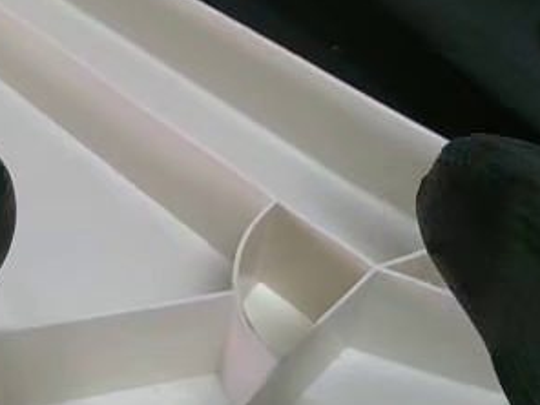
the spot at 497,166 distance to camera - 0.089 metres.
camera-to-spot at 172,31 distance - 0.247 metres.
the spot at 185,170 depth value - 0.209 metres.
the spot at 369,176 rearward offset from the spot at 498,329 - 0.133 metres.
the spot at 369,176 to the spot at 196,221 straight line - 0.052 metres.
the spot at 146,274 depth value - 0.195 metres.
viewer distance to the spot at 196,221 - 0.211 metres.
